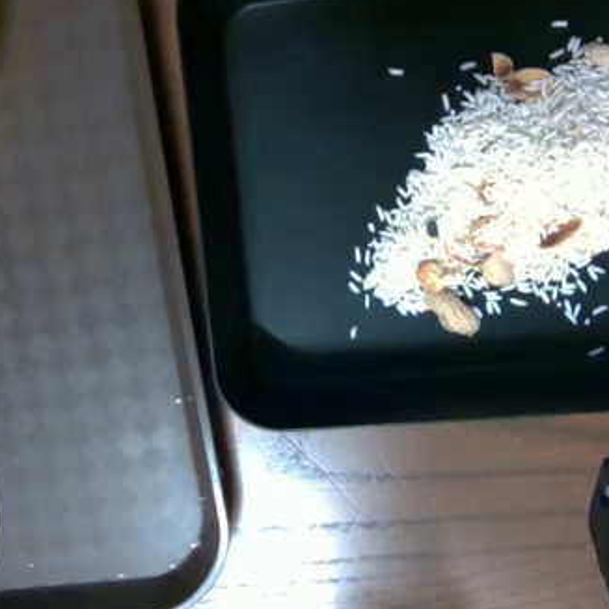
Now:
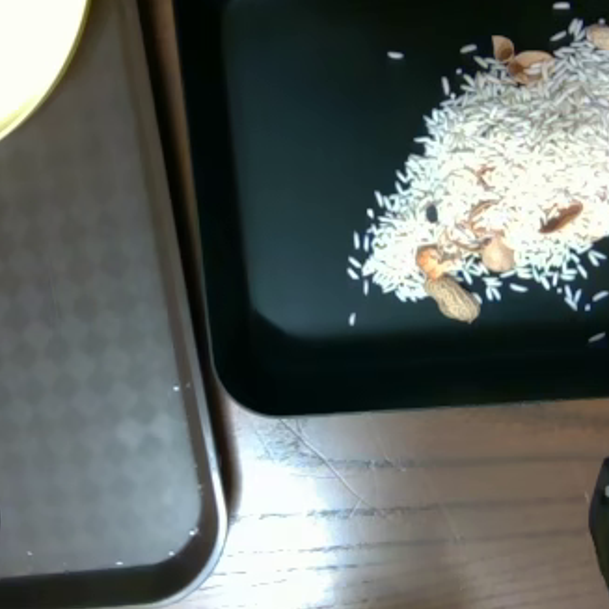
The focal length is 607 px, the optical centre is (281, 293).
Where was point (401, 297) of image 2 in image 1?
[402, 310]
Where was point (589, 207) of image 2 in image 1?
[588, 222]
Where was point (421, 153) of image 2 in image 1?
[422, 168]
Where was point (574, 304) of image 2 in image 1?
[574, 318]
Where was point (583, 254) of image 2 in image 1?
[583, 268]
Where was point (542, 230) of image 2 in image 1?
[542, 244]
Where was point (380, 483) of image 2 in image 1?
[382, 496]
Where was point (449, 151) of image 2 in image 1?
[449, 167]
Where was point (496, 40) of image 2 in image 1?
[495, 57]
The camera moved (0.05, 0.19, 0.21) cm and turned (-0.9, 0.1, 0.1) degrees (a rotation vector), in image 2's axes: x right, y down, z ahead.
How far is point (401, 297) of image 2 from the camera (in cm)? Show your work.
Same point in image 1: (402, 310)
Lens distortion: small
Corrected for the turn = (402, 310) rotated by (0.9, -0.1, -0.1) degrees = (401, 300)
Disparity in y = 300 − 297 = 3 px, too small to triangulate
Depth ≈ 26.4 cm
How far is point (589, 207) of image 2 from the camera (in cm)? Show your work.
Same point in image 1: (588, 222)
Lens distortion: small
Corrected for the turn = (588, 222) rotated by (0.9, -0.1, -0.1) degrees = (587, 212)
Disparity in y = 212 − 207 = 5 px, too small to triangulate
Depth ≈ 24.8 cm
